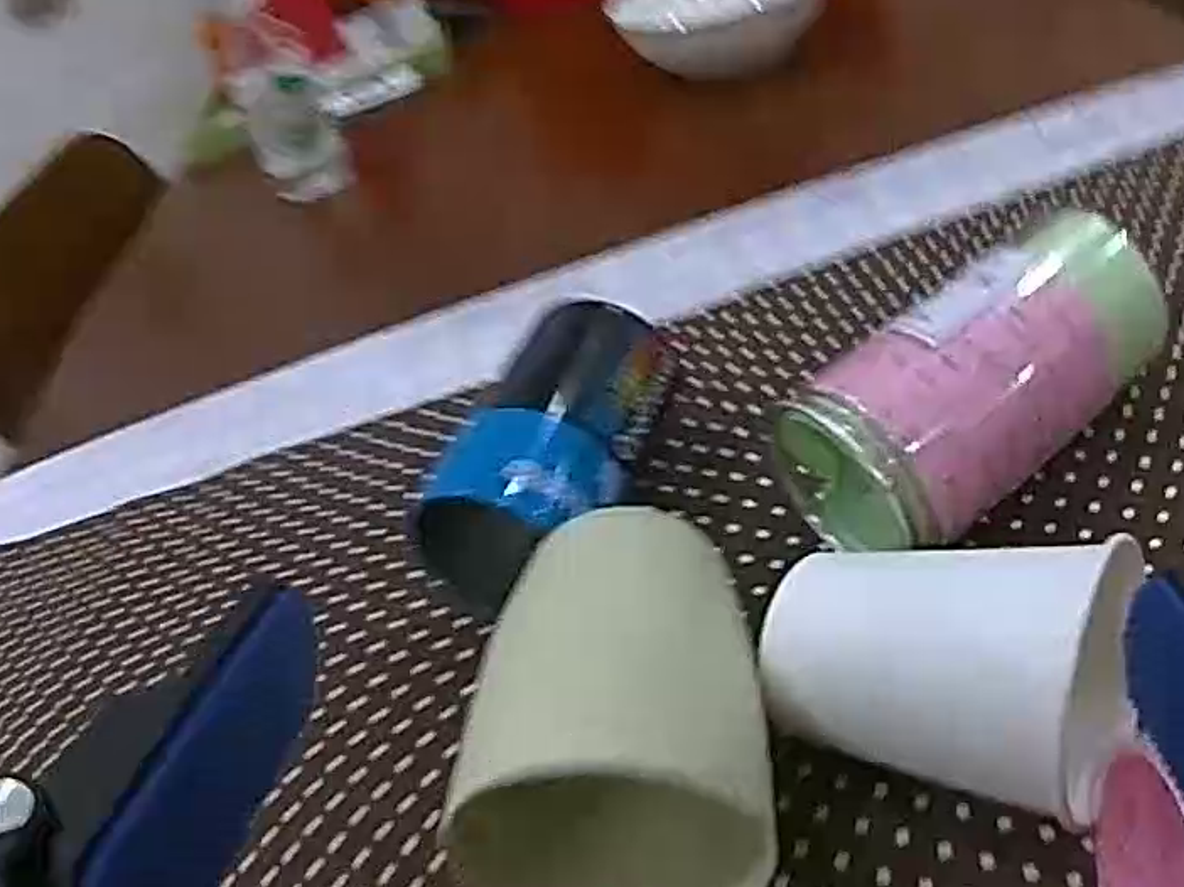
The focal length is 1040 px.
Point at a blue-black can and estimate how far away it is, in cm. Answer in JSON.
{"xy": [540, 454], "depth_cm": 32.9}
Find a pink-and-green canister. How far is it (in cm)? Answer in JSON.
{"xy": [970, 387], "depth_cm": 30.6}
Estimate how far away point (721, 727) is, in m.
0.227
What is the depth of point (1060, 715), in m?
0.203
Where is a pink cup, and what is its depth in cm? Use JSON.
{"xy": [1173, 876], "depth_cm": 18.5}
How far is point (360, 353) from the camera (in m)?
0.538
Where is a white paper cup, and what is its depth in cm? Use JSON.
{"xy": [945, 673], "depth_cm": 22.6}
